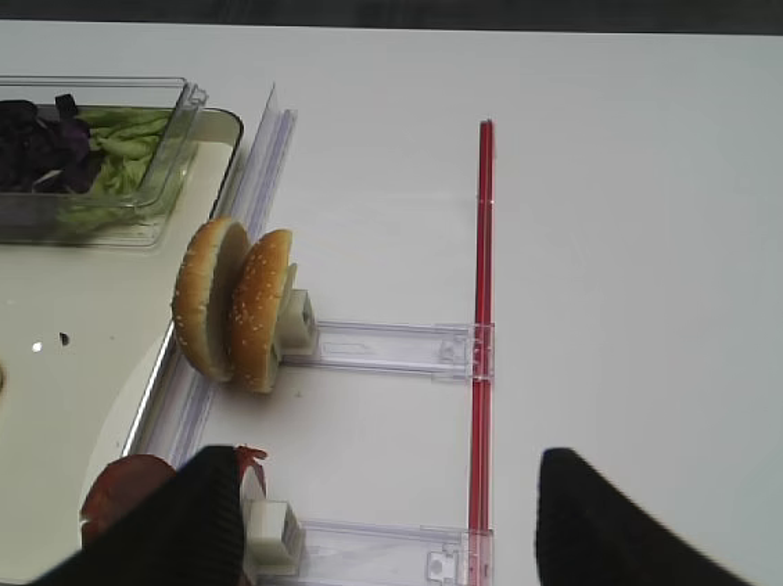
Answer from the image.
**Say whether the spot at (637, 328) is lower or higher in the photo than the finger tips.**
The spot at (637, 328) is higher in the photo.

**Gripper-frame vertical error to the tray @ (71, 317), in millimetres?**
Go 91 millimetres down.

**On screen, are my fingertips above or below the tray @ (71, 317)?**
The fingertips appear below the tray @ (71, 317) in the picture.

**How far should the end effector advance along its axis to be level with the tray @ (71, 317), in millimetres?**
Estimated 308 millimetres.

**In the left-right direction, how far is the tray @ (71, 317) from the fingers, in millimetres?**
I'd say 203 millimetres left.

